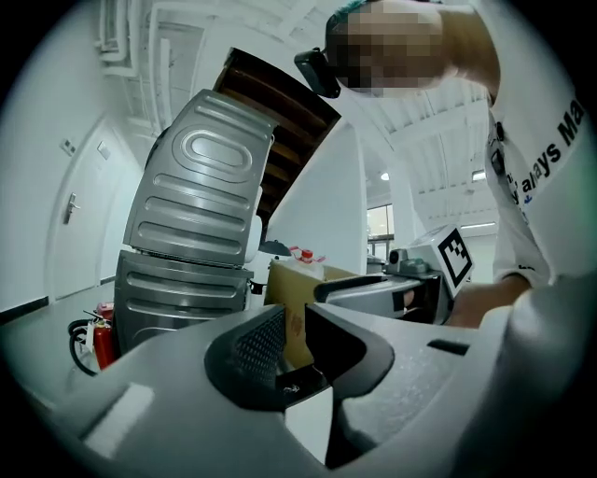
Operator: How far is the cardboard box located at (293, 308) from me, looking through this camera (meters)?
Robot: 0.597 m.
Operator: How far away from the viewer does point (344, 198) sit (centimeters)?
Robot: 115.4 cm.
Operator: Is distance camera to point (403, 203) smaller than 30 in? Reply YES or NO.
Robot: NO.
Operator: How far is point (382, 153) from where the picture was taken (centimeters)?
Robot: 138.7 cm.
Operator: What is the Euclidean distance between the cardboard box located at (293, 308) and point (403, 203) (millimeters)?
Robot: 1652 mm.
